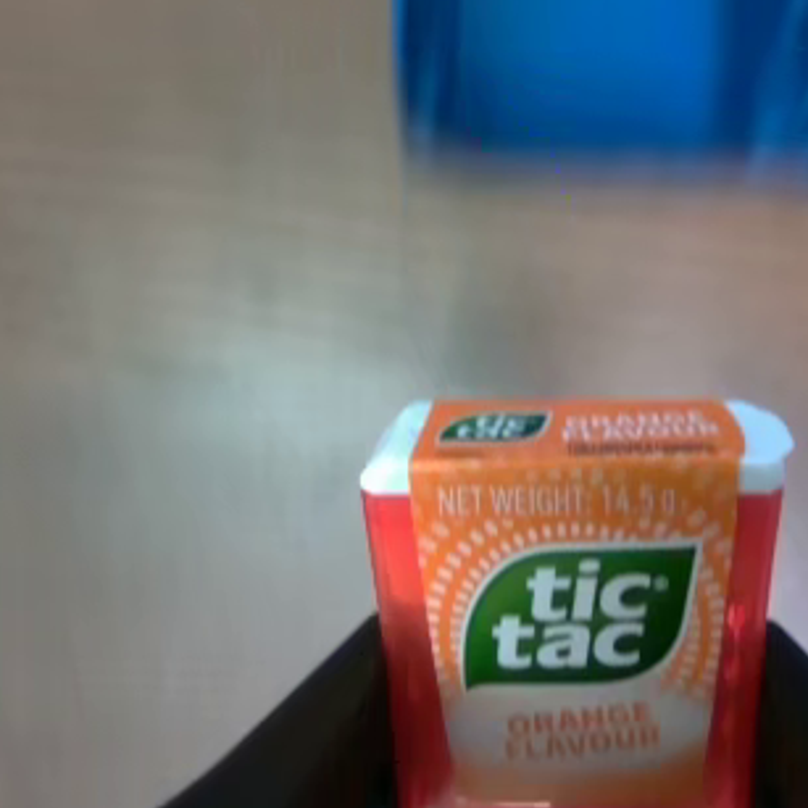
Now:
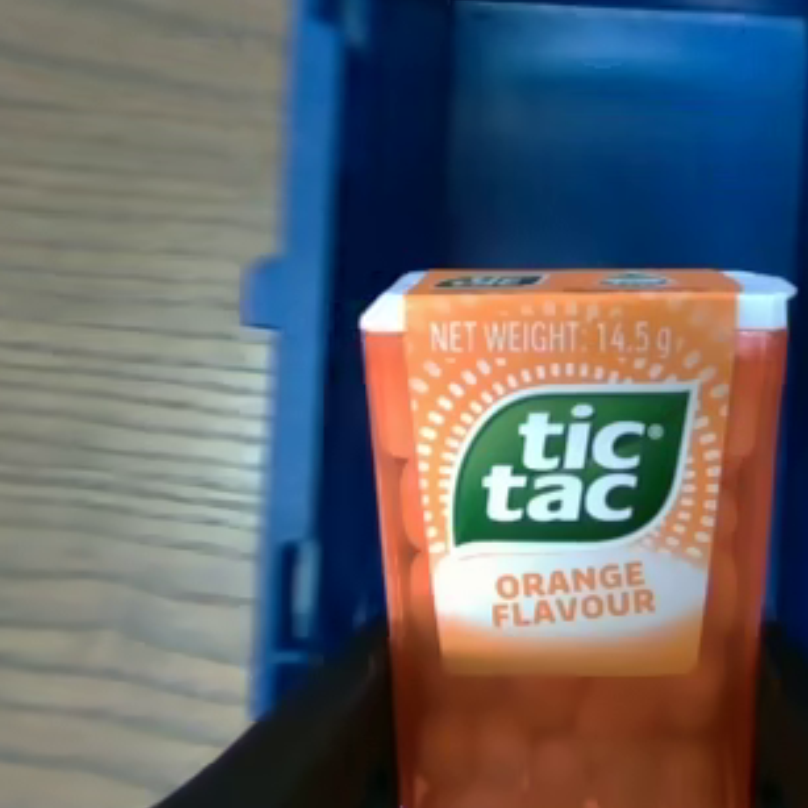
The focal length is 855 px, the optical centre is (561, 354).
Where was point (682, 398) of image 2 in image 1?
moved
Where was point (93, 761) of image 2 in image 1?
[193, 286]
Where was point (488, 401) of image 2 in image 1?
moved
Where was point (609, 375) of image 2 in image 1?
moved
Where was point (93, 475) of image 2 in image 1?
[190, 70]
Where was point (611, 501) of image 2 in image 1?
moved
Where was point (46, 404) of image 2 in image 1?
[152, 18]
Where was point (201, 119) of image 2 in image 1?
out of view
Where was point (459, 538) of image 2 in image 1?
moved
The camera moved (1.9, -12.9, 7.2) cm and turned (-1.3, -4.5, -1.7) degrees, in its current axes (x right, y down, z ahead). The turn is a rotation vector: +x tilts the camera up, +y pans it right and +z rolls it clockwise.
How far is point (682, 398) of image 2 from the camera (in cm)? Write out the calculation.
Same point in image 1: it moved, so can't triangulate
Depth by eye ≈ 7.8 cm
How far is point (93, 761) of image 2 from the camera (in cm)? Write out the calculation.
Same point in image 1: (193, 286)
Lens distortion: small
Corrected for the turn = (193, 286) rotated by (1.3, 4.5, 1.7) degrees = (272, 259)
Parallax in y = 259 - 761 = -502 px
Pixels from centre = 259 - 354 = -95 px
Depth = (focal length × move down - pixels from centre × move ahead) / parallax = (855 × (-12.9) - (-95) × 7.2) / (-502) = (-11029.5 - (-684)) / (-502) = -10345.5 / (-502) = 20.6 cm
